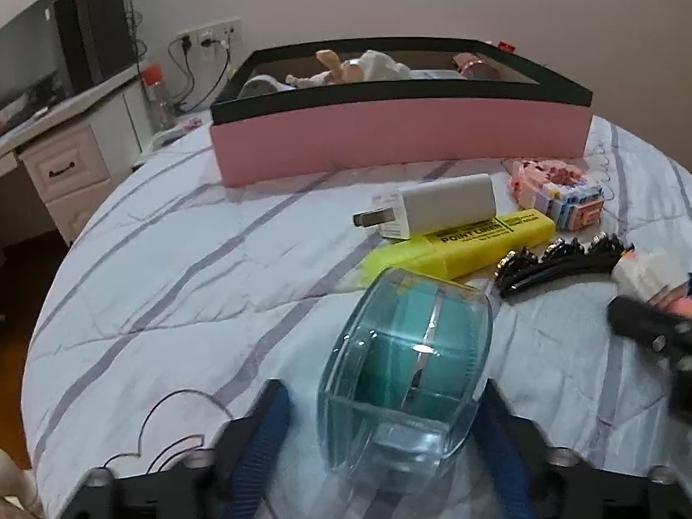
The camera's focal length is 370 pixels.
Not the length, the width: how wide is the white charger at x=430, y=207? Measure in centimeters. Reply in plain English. It measures about 2.1 cm.
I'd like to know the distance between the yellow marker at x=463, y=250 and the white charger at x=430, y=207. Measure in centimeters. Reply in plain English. It comes to 2.3 cm.
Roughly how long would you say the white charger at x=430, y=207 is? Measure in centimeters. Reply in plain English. Looks like 6.7 cm.
